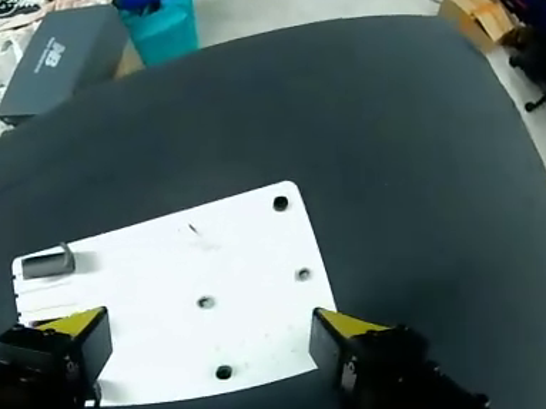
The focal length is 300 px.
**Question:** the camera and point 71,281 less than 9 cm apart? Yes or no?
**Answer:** No

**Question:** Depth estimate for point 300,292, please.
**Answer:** That's 23.5 cm.

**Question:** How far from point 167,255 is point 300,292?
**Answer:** 11.3 cm

